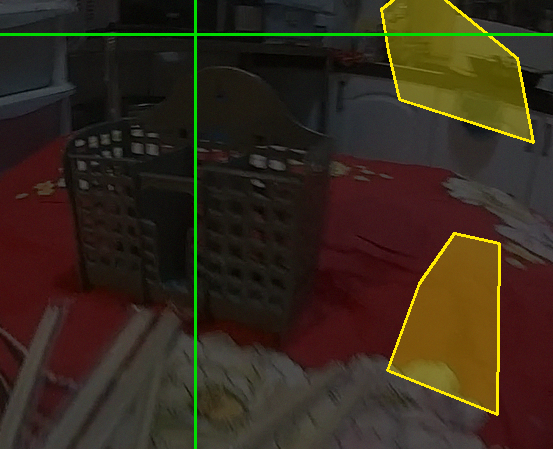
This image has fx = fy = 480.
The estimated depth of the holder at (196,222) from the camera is 31.7 centimeters.
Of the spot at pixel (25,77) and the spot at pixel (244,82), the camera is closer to the spot at pixel (244,82).
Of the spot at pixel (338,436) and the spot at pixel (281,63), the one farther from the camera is the spot at pixel (281,63).
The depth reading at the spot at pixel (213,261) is 30.2 centimeters.
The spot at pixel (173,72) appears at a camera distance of 161.3 centimeters.
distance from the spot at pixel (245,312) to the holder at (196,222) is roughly 6.8 centimeters
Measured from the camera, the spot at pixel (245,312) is 30.8 centimeters away.
